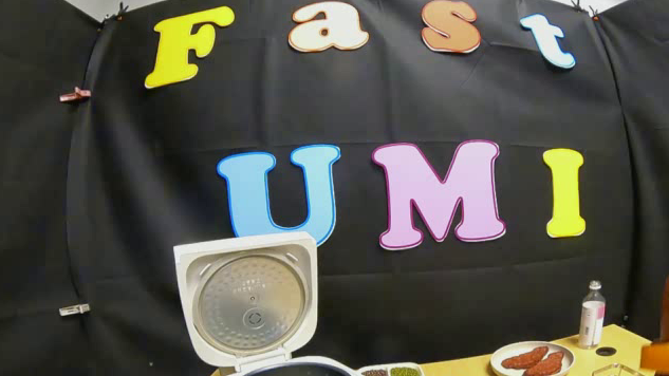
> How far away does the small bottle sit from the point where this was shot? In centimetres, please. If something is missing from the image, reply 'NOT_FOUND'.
59.8
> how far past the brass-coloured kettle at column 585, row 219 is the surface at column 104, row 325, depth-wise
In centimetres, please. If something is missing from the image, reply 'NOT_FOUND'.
NOT_FOUND
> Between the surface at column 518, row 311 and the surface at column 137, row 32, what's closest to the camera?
surface at column 518, row 311
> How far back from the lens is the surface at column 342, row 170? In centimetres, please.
90.2
